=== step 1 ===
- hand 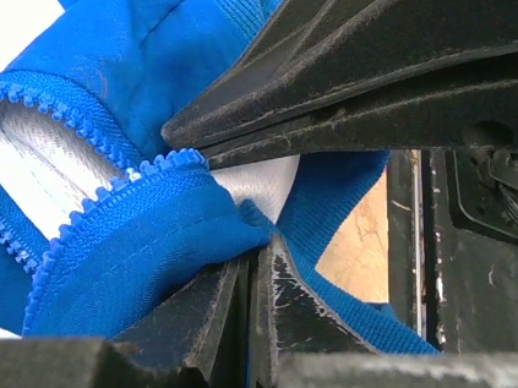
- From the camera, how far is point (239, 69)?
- 13.5 centimetres
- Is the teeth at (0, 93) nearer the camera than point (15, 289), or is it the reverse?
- The teeth at (0, 93)
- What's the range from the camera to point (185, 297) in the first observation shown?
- 9.8 centimetres
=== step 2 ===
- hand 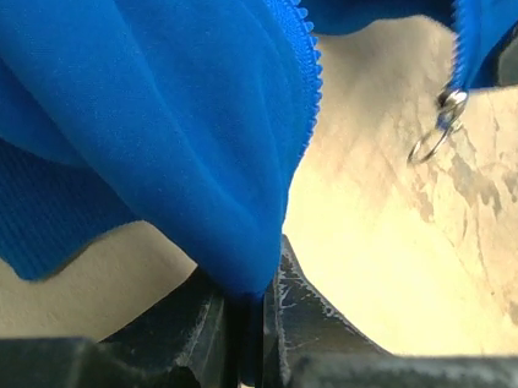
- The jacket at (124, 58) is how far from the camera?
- 9.0 centimetres
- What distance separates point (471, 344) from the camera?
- 24.4 centimetres
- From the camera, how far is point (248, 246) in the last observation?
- 10.0 centimetres
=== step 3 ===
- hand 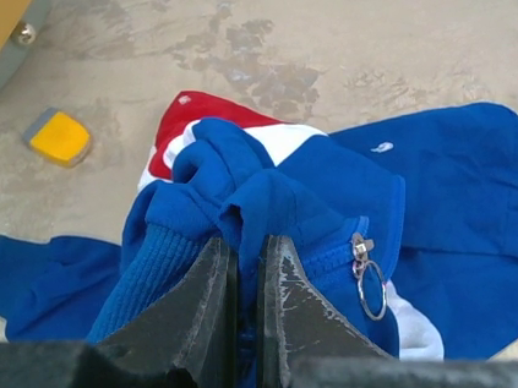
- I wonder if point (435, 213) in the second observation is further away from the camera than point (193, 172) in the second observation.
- Yes
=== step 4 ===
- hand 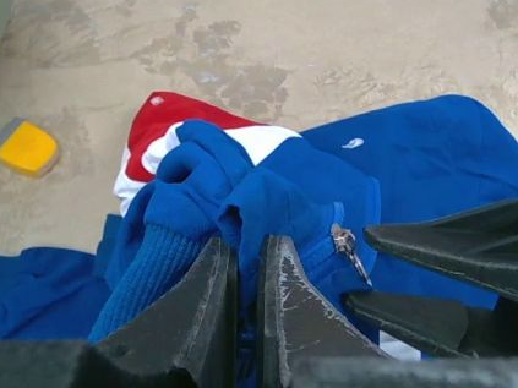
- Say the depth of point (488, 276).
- 17.3 centimetres
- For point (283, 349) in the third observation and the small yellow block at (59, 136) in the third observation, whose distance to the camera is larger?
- The small yellow block at (59, 136) in the third observation
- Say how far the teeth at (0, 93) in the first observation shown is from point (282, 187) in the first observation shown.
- 7.9 centimetres
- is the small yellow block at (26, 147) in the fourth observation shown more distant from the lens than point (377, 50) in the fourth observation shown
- No
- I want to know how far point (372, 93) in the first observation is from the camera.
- 11.2 centimetres
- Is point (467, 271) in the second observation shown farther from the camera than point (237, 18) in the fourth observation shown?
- No
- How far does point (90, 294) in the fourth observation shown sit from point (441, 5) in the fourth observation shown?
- 54.7 centimetres
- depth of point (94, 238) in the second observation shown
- 15.2 centimetres
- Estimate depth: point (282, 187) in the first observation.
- 15.8 centimetres
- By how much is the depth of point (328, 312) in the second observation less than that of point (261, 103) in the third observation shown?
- 47.2 centimetres
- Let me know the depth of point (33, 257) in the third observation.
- 45.4 centimetres
